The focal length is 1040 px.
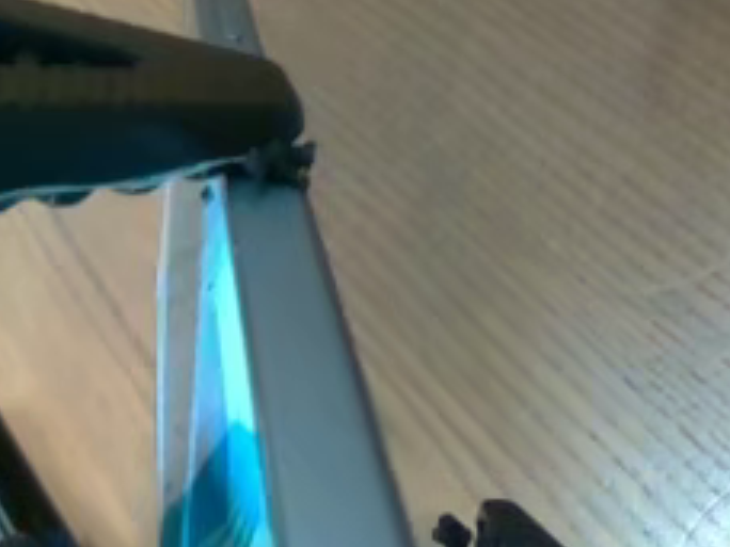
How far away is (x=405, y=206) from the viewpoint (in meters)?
0.273

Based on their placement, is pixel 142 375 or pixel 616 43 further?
pixel 142 375

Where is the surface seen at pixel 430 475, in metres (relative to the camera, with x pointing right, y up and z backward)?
(0.016, -0.053, -0.284)

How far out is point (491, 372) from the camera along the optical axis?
0.860 ft

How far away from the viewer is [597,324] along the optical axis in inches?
9.32

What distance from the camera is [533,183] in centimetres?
24.2

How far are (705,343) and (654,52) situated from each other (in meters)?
0.059

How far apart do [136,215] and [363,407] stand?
0.324m

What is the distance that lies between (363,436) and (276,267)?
0.018 meters

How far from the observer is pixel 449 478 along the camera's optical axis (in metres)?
0.280

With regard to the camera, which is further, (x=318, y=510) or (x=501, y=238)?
(x=501, y=238)

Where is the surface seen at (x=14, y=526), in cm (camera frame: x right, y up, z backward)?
(-16.3, -11.7, -47.0)

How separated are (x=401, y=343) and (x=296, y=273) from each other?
0.687 ft

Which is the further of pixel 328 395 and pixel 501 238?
pixel 501 238

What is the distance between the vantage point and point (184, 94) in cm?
8.3

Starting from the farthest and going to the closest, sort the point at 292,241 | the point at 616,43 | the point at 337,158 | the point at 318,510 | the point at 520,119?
1. the point at 337,158
2. the point at 520,119
3. the point at 616,43
4. the point at 292,241
5. the point at 318,510

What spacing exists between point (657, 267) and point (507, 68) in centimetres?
5.6

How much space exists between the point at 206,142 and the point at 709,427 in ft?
0.541

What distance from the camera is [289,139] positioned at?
88 mm

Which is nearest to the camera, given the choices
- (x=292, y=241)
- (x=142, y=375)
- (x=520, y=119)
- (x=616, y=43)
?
(x=292, y=241)

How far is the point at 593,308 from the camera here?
0.776 ft

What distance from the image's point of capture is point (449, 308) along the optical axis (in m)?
0.268

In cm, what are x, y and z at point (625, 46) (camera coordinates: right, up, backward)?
(5.2, 4.7, -21.9)
